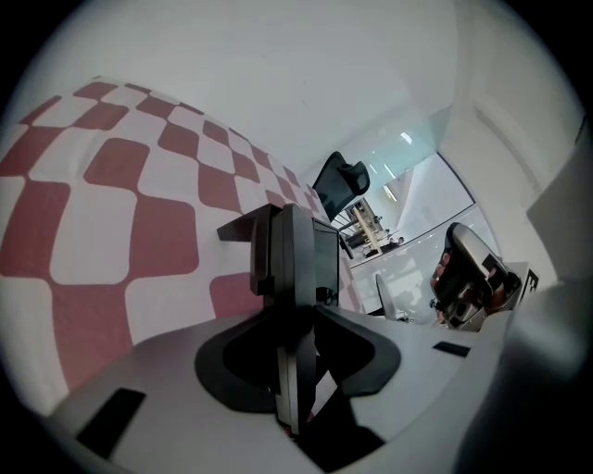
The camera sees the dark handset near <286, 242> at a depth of 9 cm.
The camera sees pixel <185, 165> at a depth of 15 cm.
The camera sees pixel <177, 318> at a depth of 9 cm.
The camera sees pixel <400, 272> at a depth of 150 cm.
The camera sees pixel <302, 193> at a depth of 46 cm.
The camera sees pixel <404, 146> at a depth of 110 cm.
